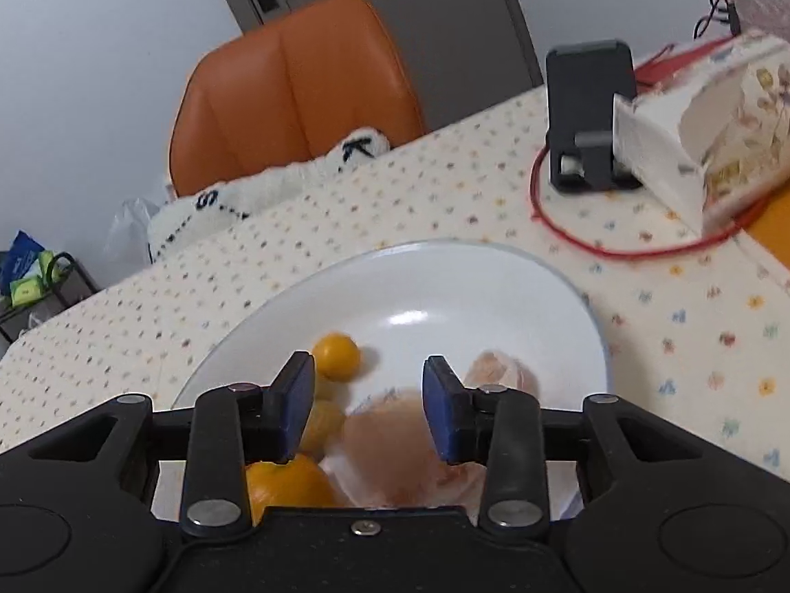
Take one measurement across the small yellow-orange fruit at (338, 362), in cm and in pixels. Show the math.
Real size: about 2.6 cm
Edges: (331, 332), (344, 382)
Size in pixels = sqrt((344 - 331)^2 + (382 - 332)^2) = 52 px
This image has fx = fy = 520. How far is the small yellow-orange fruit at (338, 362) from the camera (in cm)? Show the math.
Depth = focal length * real size / size in pixels = 520 * 2.6 / 52 = 26.0 cm
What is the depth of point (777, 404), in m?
0.145
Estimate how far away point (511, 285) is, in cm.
23.0
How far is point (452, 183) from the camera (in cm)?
40.1
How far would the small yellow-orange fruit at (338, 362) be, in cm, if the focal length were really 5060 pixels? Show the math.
Depth = focal length * real size / size in pixels = 5060 * 2.6 / 52 = 253.0 cm
